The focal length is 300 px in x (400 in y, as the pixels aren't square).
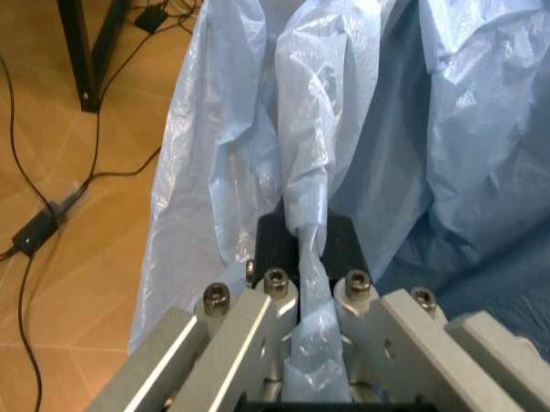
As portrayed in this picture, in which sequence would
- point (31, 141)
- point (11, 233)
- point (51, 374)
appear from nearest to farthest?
point (51, 374) → point (11, 233) → point (31, 141)

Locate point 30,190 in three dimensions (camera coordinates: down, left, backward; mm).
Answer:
(-35, 745, -896)

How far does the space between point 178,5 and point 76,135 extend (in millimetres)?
808

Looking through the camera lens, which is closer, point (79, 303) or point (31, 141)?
point (79, 303)

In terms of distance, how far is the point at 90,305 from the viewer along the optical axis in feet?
2.593

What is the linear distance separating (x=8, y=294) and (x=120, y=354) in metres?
0.312

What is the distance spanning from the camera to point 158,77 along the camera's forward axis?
4.175ft

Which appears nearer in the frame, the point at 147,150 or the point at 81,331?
the point at 81,331

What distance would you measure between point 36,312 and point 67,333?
9.1 centimetres

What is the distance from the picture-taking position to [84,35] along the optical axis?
94.2cm

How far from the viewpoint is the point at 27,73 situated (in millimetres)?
1104

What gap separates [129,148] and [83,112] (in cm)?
21.1

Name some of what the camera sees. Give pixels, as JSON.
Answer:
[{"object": "bag", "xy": [307, 261]}]

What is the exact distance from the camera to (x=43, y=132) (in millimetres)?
1000

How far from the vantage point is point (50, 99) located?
1074mm

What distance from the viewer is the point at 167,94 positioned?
4.063 feet

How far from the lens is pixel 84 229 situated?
88.0 cm

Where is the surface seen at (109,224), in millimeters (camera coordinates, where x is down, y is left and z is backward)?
(43, 509, -909)
